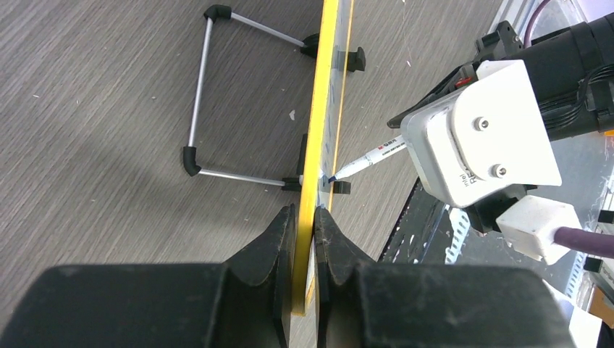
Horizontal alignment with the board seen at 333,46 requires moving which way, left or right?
Hmm, right.
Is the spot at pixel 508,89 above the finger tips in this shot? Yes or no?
Yes.
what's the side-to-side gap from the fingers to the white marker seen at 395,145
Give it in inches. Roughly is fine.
3 inches to the right to line up with the white marker seen at 395,145.
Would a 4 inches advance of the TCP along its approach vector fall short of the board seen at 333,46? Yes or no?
no
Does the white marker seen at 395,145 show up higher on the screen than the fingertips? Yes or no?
Yes.
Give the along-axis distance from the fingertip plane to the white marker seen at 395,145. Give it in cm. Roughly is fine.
Estimated 9 centimetres.
